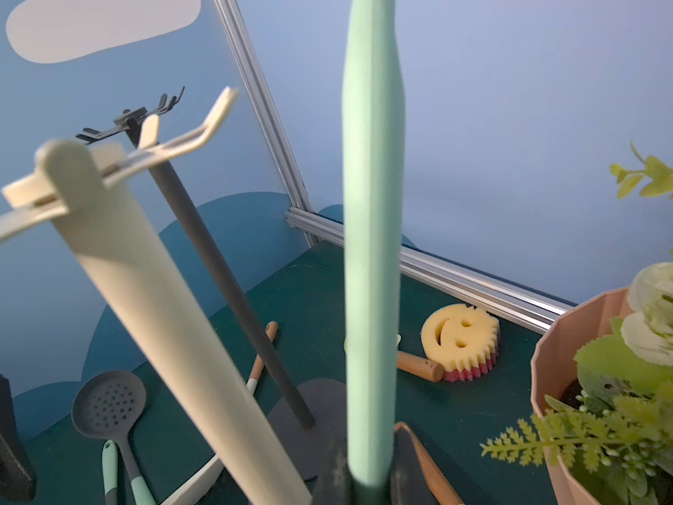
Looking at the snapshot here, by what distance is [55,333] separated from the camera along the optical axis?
2.337ft

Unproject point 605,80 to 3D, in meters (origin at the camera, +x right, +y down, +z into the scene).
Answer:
(0.240, -0.142, 0.313)

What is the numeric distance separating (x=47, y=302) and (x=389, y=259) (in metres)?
0.830

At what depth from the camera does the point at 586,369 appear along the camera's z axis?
204 millimetres

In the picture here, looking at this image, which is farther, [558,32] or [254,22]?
[254,22]

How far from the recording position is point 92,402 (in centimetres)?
64.0

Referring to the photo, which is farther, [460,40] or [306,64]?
[306,64]

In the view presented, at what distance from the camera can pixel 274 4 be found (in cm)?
63.4

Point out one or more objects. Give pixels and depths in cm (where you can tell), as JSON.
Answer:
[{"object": "skimmer handle", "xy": [370, 225], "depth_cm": 6.3}, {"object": "rack", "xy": [145, 294]}]

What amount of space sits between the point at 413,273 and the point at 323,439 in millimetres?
278

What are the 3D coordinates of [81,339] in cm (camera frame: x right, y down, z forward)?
(-49.1, 15.7, 73.8)

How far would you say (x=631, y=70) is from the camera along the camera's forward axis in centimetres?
29.5

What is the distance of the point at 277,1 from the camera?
0.623m

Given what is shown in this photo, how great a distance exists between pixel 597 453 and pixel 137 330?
236 mm

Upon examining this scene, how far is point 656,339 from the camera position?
0.549 ft

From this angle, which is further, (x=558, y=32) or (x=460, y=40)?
(x=460, y=40)

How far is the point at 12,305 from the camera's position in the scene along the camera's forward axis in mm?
670

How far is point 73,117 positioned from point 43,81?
0.060 meters
